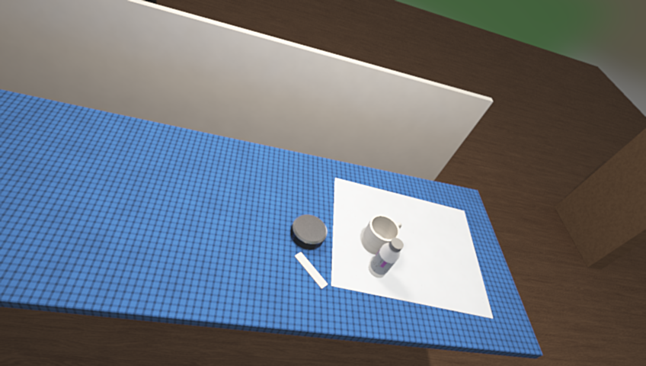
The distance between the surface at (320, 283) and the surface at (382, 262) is 14.9 cm.
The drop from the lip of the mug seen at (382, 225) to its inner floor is 6.4 cm.
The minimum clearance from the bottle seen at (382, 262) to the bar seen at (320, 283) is 11.7 cm.
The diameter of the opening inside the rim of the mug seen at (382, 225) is 6.9 cm.
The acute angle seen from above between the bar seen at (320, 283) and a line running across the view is 48°.
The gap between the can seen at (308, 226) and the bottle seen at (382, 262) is 12.3 cm.
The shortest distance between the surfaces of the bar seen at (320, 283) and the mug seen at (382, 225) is 14.7 cm.
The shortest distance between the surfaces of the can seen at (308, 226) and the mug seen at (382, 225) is 9.6 cm.
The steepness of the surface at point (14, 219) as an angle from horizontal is 0°.
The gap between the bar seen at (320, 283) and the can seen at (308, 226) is 1.0 cm.
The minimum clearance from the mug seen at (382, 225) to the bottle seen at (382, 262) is 1.2 cm.
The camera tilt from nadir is 46°.
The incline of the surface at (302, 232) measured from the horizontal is 1°.
